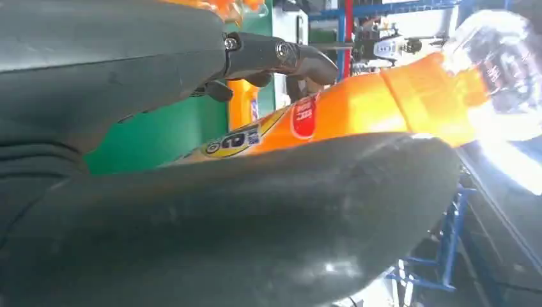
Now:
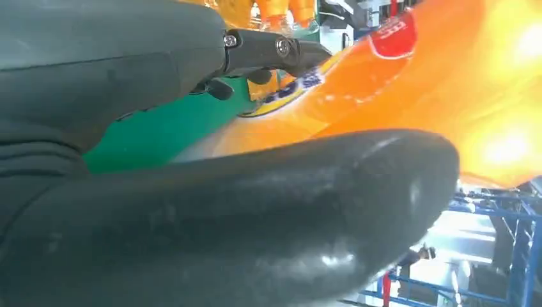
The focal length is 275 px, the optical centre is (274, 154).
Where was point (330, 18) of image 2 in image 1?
[281, 1]
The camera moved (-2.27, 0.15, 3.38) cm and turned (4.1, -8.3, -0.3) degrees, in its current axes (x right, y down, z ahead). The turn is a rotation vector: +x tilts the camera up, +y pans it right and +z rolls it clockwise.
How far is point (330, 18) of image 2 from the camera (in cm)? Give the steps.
Match in image 1: (281, 1)
Lens distortion: small
With the camera's turn undone = (281, 1) rotated by (-4.1, 8.3, 0.3) degrees = (321, 24)
Disparity in x = 321 − 330 = -9 px, too small to triangulate
Estimated depth ≈ 92.2 cm
